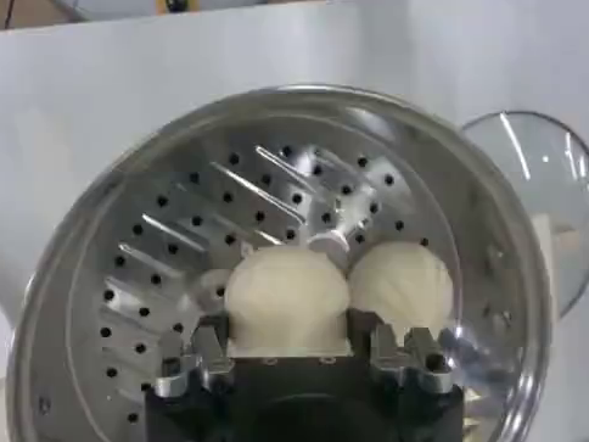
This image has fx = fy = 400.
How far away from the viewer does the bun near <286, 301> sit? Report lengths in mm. 190 millimeters
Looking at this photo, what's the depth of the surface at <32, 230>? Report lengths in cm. 35.8 centimeters
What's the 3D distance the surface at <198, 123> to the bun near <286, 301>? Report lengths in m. 0.092 meters
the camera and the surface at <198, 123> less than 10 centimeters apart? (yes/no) No
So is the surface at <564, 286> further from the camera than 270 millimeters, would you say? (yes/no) Yes
